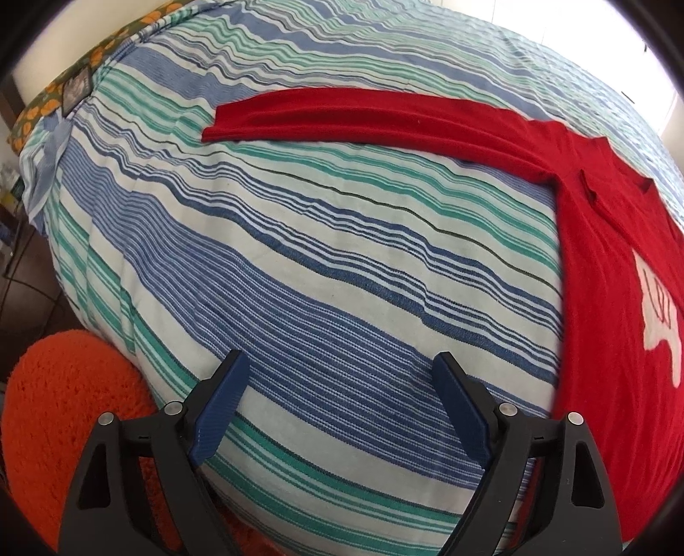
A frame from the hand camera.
The spot at (188, 148) and the spot at (124, 377): which one is nearer to the camera?
the spot at (124, 377)
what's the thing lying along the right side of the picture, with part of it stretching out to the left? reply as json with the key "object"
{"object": "long-sleeved top"}
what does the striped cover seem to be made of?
it looks like it's made of woven fabric.
How far back from the lens is the spot at (399, 402) in centimeters?
10.5 cm
How far does the striped bedspread located at (299, 257) lie from the point of view of this shot in centimeters?
14.1 cm
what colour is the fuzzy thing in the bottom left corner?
it's a reddish orange.
